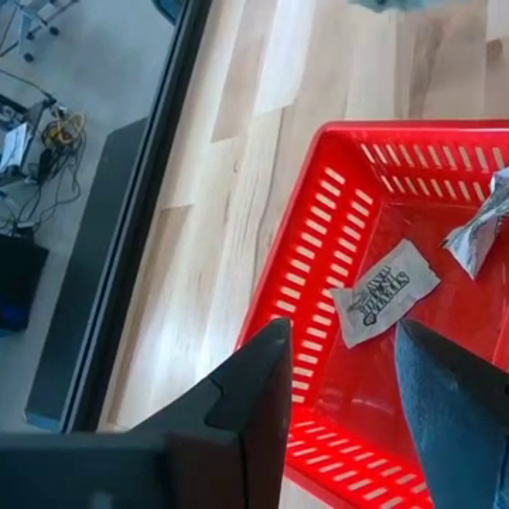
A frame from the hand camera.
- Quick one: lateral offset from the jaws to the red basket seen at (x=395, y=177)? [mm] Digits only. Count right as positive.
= 35
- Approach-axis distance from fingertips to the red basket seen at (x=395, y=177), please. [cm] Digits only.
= 13.5
